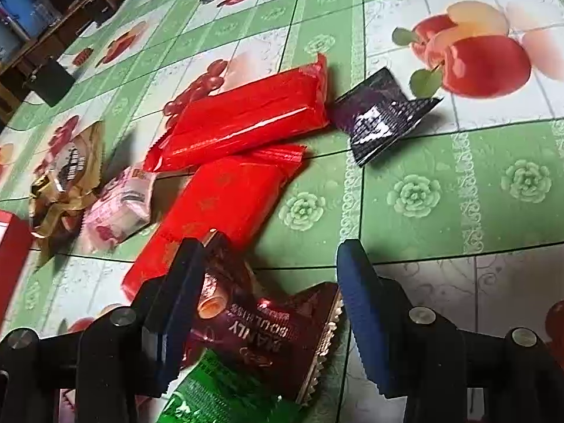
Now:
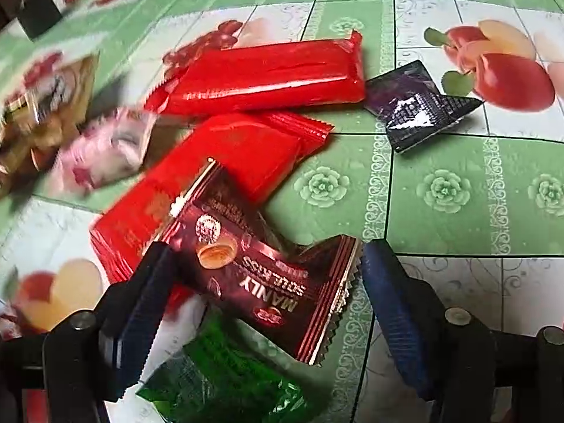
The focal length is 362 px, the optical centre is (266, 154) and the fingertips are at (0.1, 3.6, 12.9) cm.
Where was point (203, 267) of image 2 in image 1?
[201, 318]
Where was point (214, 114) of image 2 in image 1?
[205, 160]
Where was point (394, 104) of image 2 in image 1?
[354, 121]
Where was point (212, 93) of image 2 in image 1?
[198, 144]
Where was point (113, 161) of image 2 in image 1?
[127, 218]
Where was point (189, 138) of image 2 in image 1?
[189, 185]
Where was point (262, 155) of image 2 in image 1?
[249, 191]
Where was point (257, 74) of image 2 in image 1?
[234, 119]
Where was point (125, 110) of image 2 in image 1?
[131, 170]
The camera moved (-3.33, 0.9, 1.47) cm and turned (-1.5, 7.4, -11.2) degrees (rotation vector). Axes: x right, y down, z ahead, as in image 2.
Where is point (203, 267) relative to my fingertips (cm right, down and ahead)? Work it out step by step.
Match in image 1: (201, 318)
Lens distortion: too large to triangulate
Estimated depth: about 11.5 cm
Right of the camera: about -2.1 cm
Down from the camera: about 3.8 cm
Offset = (right, down, depth) - fingertips = (-2.1, 3.8, 11.5) - (0.1, 3.6, 12.9) = (-2.2, 0.2, -1.4) cm
Would closing now pinch that exact spot? maybe
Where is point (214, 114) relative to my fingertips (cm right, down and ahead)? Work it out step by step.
Match in image 1: (205, 160)
Lens distortion: small
Corrected for the turn = (205, 160) rotated by (1.5, -7.4, 11.2) degrees = (157, 134)
Shift in x = 157 - 214 = -57 px
Pixels from centre = 157 - 266 = -109 px
Depth = (focal length * move right - pixels from centre * move ahead) / shift = (362 * (-3.33) - (-109) * 1.47) / (-57) = (-1205.46 - (-160.23)) / (-57) = -1045.23 / (-57) = 18.3 cm
Right of the camera = (x - centre x) * depth / focal length = (214 - 266) * 18.3 / 362 = -2.6 cm
Down from the camera = (y - centre y) * depth / focal length = (114 - 154) * 18.3 / 362 = -2.0 cm
Offset = (right, down, depth) - fingertips = (-2.6, -2.0, 18.3) - (0.1, 3.6, 12.9) = (-2.7, -5.6, 5.4) cm
Would closing now pinch that exact spot? no
